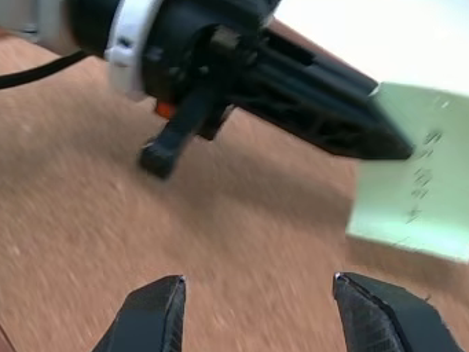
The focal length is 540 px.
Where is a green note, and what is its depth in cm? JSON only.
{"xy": [420, 202], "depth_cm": 22.3}
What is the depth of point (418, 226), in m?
0.23
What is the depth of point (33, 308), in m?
0.21
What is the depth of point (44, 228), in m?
0.23
